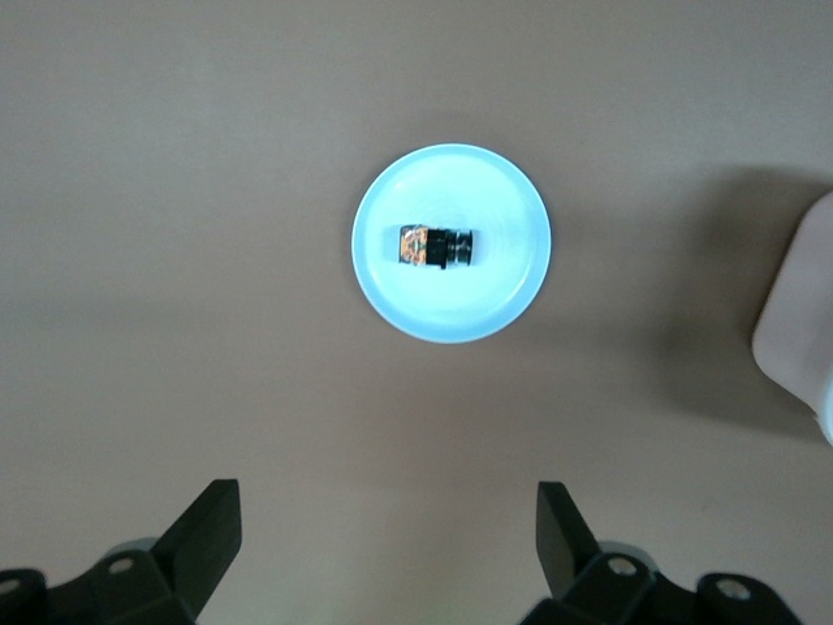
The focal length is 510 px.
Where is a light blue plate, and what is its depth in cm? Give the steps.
Pixel: (457, 311)
Edge pixels: (451, 143), (451, 343)
Size in pixels = 343 - 143 = 200 px
Actual size ≈ 18.8 cm
Distance from the camera = focal length × actual size / size in pixels = 510 × 18.8 / 200 = 47.9 cm
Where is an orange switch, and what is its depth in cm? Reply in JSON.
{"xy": [436, 246], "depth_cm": 46.0}
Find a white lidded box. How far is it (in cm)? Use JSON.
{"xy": [799, 324], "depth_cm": 42.9}
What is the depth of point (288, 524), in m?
0.58
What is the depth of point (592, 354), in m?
0.52
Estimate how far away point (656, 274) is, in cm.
49.4
